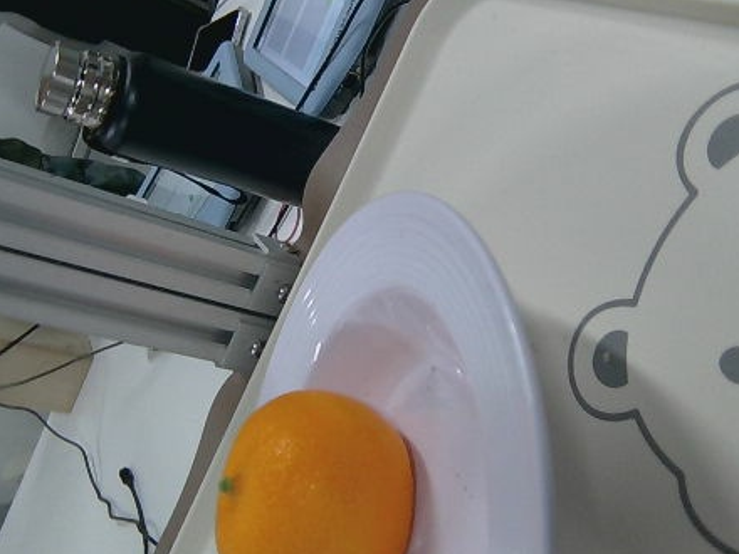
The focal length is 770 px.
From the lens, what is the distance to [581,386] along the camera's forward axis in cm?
23.6

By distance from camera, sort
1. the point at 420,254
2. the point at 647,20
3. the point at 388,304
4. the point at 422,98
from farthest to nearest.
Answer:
the point at 422,98 → the point at 647,20 → the point at 388,304 → the point at 420,254

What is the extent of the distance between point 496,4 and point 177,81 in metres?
0.270

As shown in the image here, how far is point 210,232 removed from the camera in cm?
37.9

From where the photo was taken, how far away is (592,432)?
22.9cm

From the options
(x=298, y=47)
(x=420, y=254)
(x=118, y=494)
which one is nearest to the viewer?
(x=420, y=254)

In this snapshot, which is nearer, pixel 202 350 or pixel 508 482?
pixel 508 482

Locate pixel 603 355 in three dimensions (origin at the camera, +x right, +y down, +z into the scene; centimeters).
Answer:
(7.0, 2.3, 23.2)

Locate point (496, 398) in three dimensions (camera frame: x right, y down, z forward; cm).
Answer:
(2.4, 2.3, 14.6)

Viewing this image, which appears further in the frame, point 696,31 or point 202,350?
point 202,350

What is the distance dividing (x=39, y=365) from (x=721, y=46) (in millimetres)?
978

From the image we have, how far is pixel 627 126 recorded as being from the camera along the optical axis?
0.247 m

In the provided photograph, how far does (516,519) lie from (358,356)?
0.368 feet

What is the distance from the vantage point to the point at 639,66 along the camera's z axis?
249 mm

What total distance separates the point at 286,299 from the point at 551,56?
178mm

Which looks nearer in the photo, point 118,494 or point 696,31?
point 696,31

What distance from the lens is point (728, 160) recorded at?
21.4 cm

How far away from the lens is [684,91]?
9.13 inches

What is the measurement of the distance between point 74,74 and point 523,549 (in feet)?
1.478

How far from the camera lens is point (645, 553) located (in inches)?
8.09

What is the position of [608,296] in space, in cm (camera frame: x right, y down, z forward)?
(7.3, 0.6, 23.6)

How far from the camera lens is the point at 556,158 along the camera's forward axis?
0.882 ft

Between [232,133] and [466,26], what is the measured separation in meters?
0.248
